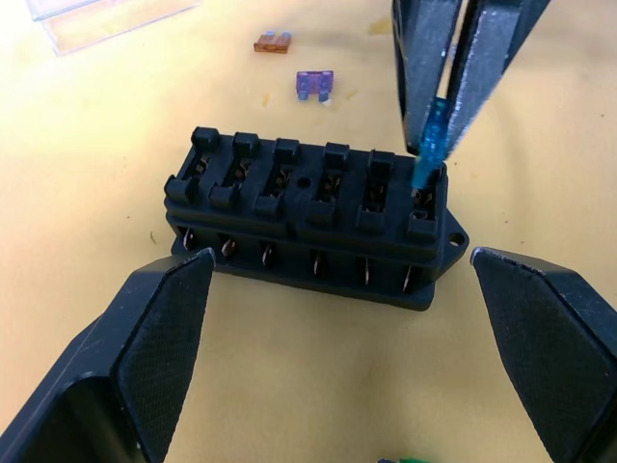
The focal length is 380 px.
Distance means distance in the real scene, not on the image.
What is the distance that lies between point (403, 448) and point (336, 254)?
6.0cm

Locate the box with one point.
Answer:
(309, 208)

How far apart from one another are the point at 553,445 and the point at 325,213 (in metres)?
0.077

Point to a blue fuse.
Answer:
[428, 155]

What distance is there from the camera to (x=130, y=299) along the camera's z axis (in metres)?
0.067

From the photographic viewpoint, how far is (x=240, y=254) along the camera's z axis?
14.3cm

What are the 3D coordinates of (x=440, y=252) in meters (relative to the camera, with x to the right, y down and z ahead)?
(0.040, 0.008, 0.115)

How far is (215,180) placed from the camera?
13.4cm

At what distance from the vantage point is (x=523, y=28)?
0.251 ft

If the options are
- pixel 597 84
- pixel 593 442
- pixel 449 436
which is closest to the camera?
pixel 593 442

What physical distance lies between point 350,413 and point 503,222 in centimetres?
9.3

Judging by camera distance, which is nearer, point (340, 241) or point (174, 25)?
point (340, 241)

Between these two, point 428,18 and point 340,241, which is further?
point 340,241

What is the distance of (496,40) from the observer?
0.076 metres

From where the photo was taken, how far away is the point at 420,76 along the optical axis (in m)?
0.081

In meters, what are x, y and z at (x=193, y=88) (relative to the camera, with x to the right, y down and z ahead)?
(-0.064, -0.077, 0.212)

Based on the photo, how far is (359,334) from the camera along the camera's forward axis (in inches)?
5.11

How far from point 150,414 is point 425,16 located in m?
0.094

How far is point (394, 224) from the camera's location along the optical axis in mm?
117
